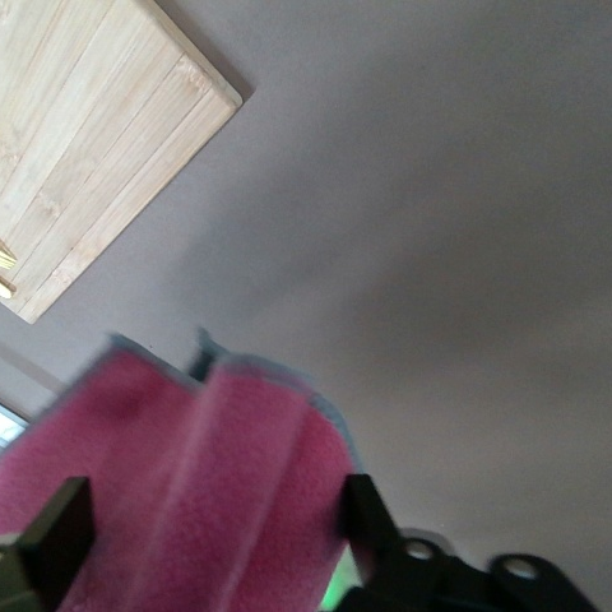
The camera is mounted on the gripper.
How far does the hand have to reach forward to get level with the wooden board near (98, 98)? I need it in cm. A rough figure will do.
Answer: 16 cm
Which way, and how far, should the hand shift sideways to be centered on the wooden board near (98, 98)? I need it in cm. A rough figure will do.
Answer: 8 cm left
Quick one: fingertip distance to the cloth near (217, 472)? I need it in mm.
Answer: 31 mm
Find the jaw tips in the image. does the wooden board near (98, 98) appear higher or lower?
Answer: higher
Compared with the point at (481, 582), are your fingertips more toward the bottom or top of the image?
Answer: top
